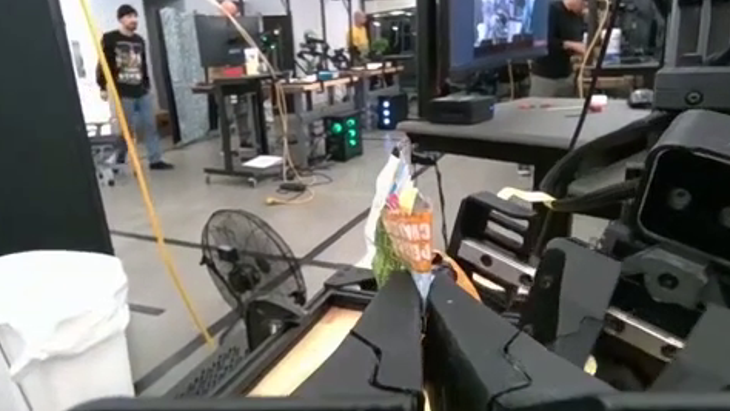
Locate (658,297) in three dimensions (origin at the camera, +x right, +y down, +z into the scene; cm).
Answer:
(11.0, 3.5, 18.7)

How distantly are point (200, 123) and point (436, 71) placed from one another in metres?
4.710

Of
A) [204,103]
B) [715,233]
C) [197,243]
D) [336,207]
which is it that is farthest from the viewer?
[204,103]

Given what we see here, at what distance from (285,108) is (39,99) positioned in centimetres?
261.4

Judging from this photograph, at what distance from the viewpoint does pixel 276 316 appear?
1.889ft

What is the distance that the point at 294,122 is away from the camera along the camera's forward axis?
4.409 m

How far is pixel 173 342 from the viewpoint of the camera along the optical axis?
2.097 meters

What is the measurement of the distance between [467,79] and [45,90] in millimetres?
1683

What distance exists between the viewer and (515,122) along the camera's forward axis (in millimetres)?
1044

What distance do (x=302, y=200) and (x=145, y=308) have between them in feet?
5.310

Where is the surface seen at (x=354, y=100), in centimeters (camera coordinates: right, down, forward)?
(-10.6, -110.5, 525.1)

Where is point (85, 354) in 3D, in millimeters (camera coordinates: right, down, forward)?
(-723, 386, 1285)

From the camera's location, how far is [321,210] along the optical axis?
3.582 m

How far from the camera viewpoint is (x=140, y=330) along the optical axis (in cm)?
220.6

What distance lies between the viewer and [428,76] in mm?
1087

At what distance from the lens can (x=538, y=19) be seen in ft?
4.419

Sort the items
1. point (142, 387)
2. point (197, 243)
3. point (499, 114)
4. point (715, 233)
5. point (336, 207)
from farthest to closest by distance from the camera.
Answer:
1. point (336, 207)
2. point (197, 243)
3. point (142, 387)
4. point (499, 114)
5. point (715, 233)

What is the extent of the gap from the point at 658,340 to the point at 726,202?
5.6cm

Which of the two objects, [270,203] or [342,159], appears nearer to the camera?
[270,203]

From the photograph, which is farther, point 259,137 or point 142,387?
point 259,137

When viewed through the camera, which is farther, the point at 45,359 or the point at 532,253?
the point at 45,359

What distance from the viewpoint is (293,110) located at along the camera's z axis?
14.797 feet

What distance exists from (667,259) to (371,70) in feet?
17.041
